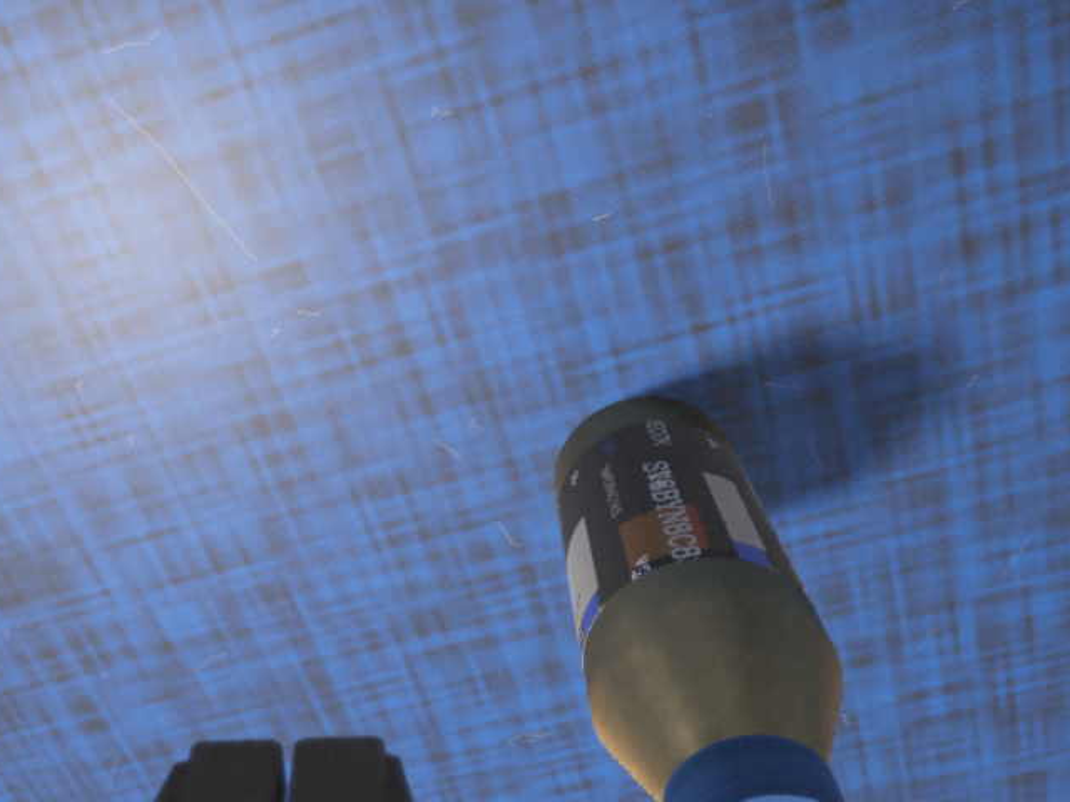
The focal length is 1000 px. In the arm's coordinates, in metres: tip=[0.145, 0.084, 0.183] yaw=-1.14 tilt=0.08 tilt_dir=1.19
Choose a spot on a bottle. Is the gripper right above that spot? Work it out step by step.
Bottle: at (692, 614)
Going straight down, the gripper lands at: (403, 212)
Error right in the image ~ 0.058 m
Error up in the image ~ -0.052 m
Image right, in the arm's axes = (cos(yaw), sin(yaw)) = (cos(-1.14), sin(-1.14)) = (0.418, -0.909)
Image up, in the arm's axes = (-sin(yaw), cos(yaw)) = (0.909, 0.418)
Move = error right * image right + error up * image up = 0.058 * (0.418, -0.909) + (-0.052) * (0.909, 0.418) = (-0.023, -0.074) m
Goal = tip + move = (0.145, 0.084) + (-0.023, -0.074) = (0.122, 0.010) m
Distance to move = sqrt((-0.023)**2 + (-0.074)**2) = 0.077 m
Lined up (within 0.02 m)? 0.077 >= 0.02, so no
